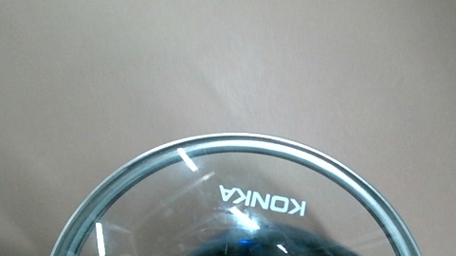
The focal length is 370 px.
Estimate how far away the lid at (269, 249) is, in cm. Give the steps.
Physical span ≈ 15.5 cm
Opposite edges: (53, 248), (418, 251)
Apparent span = √((418 - 53)² + (251 - 248)²) = 365 px
Distance from the camera = focal length × physical span / apparent span = 370 × 15.5 / 365 = 15.7 cm
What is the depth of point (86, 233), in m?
0.159
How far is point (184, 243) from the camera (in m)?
0.173
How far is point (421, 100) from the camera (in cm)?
27.6
